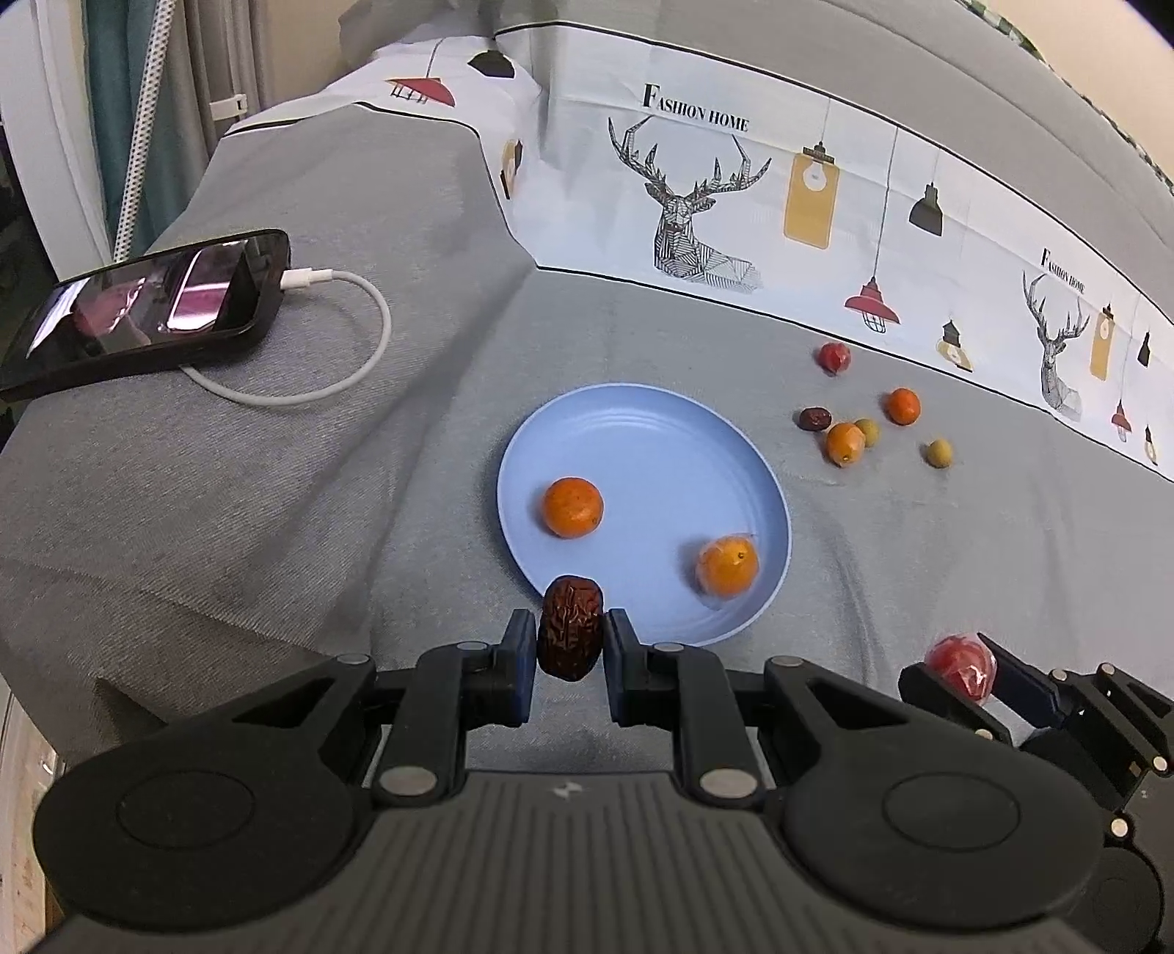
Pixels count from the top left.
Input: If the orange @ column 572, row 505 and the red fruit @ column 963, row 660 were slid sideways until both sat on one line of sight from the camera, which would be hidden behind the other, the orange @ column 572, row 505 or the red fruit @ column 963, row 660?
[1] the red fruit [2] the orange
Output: [2] the orange
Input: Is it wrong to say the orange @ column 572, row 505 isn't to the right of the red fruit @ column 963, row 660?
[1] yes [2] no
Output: [2] no
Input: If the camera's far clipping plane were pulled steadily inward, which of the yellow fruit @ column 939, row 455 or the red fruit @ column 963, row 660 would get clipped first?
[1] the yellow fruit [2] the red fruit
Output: [1] the yellow fruit
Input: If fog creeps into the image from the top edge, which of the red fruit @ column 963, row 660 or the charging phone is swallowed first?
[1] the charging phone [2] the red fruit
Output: [1] the charging phone
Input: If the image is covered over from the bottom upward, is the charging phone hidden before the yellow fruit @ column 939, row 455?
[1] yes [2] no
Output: [2] no
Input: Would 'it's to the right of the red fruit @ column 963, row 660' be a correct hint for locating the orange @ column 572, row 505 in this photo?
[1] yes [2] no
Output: [2] no
